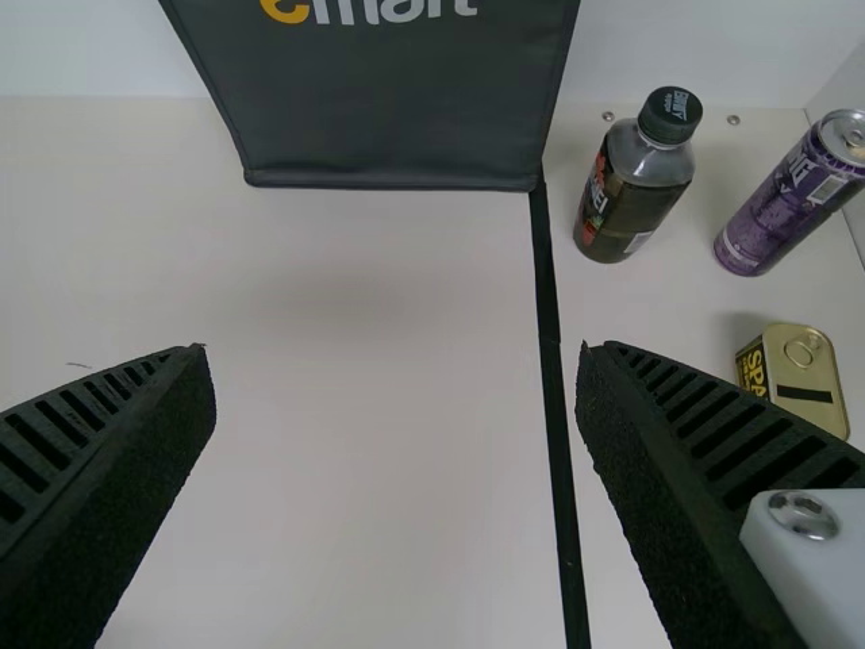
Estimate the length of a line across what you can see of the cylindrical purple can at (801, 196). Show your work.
Physical span ≈ 5.7 cm
Opposite edges: (774, 169), (826, 220)
Apparent span = √((826 - 774)² + (220 - 169)²) = 73 px
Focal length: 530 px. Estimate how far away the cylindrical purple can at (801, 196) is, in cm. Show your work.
Distance from the camera = focal length · physical span / apparent span = 530 · 5.7 / 73 = 41.4 cm
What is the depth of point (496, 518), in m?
0.413
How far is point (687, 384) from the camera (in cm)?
9.1
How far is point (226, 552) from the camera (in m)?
0.398
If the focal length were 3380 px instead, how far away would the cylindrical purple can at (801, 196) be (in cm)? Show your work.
Distance from the camera = focal length · physical span / apparent span = 3380 · 5.7 / 73 = 263.9 cm
